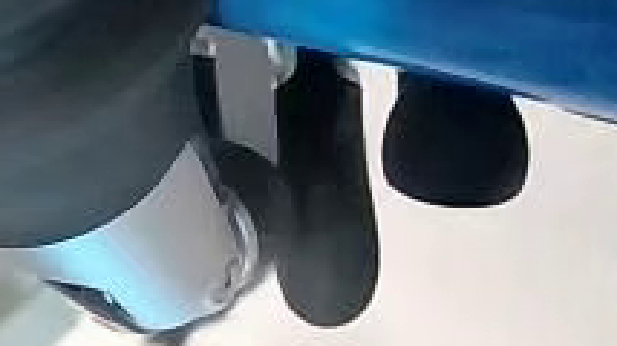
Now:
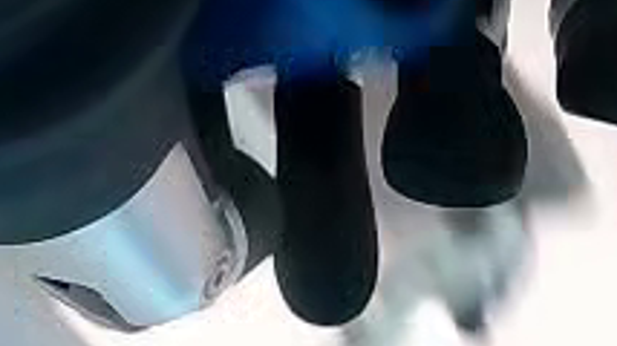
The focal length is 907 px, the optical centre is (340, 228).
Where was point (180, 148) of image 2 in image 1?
on the gripper
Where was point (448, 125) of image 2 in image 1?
moved
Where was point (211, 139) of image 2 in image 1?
on the gripper
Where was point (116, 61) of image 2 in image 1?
on the gripper
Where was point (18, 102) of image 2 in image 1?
on the gripper
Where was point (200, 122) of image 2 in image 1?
on the gripper
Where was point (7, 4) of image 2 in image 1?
on the gripper
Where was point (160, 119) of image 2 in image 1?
on the gripper
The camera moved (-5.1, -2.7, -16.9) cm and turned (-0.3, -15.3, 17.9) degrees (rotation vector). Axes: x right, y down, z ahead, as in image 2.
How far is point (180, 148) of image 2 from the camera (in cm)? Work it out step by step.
Same point in image 1: it moves with the camera, so can't triangulate
Estimated depth ≈ 9.9 cm
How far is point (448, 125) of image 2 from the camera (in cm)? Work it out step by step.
Same point in image 1: it moved, so can't triangulate
Estimated depth ≈ 14.1 cm
